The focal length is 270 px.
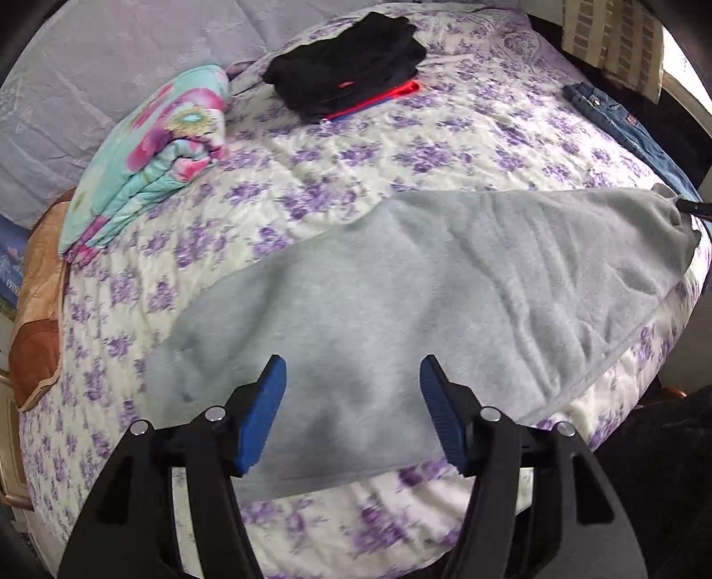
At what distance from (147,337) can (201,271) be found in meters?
0.107

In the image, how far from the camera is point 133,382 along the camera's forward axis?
0.757ft

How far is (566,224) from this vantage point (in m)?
0.200

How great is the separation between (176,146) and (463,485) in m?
0.538

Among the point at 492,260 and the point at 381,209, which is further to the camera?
the point at 381,209

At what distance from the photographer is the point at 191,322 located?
0.175 metres

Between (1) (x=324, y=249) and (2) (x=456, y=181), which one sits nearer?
(1) (x=324, y=249)

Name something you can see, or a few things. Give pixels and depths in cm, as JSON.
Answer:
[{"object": "red layer beneath", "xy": [404, 90], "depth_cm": 39.4}]

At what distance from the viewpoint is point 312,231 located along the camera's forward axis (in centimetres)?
28.5

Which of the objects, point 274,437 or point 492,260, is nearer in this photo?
point 274,437

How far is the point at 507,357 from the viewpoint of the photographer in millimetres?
185

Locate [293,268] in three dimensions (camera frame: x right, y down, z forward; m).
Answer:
(-0.045, -0.019, 0.204)

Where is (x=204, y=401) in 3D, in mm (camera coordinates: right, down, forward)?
(-96, 71, 149)

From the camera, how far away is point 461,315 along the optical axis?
19.9 cm

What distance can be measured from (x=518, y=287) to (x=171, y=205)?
475 mm

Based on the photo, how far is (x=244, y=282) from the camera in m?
0.198

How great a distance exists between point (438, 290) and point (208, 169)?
397 millimetres

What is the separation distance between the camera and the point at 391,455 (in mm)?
149
